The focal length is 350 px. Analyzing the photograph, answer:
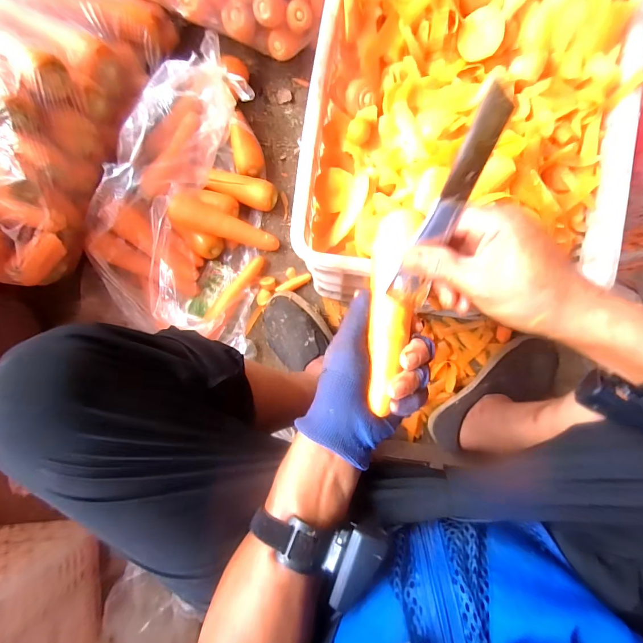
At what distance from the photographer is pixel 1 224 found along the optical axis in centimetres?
48.9

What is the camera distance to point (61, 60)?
0.49 metres

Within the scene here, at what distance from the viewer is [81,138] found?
1.748ft

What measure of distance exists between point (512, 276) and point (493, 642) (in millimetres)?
271

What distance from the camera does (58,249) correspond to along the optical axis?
21.43 inches

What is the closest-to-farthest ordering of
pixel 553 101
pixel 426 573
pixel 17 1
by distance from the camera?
1. pixel 426 573
2. pixel 553 101
3. pixel 17 1

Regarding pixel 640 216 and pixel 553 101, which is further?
pixel 640 216

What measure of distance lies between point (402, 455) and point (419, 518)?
30.6 cm

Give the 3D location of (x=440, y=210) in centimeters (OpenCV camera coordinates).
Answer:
(9.0, -8.3, 26.1)

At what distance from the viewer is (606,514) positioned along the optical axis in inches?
11.75

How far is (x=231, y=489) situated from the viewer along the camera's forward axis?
32.4 cm

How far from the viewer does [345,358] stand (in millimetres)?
305

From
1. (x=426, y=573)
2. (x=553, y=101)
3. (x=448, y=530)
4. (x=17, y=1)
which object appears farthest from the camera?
(x=17, y=1)

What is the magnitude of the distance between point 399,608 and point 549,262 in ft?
0.94

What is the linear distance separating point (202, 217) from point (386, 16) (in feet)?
1.25

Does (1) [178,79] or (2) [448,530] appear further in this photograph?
(1) [178,79]

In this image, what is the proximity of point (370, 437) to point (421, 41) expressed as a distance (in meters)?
0.47

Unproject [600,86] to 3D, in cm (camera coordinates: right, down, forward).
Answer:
(31.2, -26.3, 38.8)

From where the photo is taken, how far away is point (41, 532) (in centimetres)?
59.9

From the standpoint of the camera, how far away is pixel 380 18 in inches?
16.11

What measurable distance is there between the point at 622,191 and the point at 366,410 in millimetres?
365

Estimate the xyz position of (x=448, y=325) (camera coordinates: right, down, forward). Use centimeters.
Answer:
(23.7, 0.8, 64.8)

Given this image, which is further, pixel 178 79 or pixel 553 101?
pixel 178 79
